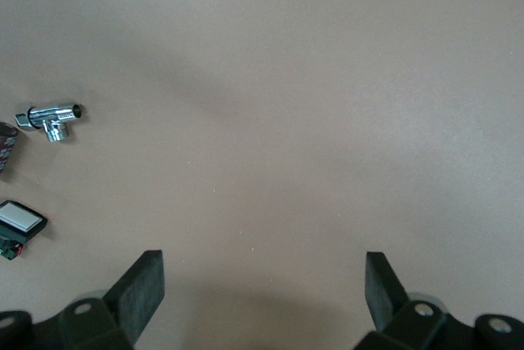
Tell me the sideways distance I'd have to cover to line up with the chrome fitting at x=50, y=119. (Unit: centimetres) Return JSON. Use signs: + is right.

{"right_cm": -23.4}

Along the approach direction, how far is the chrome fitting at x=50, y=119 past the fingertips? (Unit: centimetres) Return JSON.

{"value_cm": 19.3}

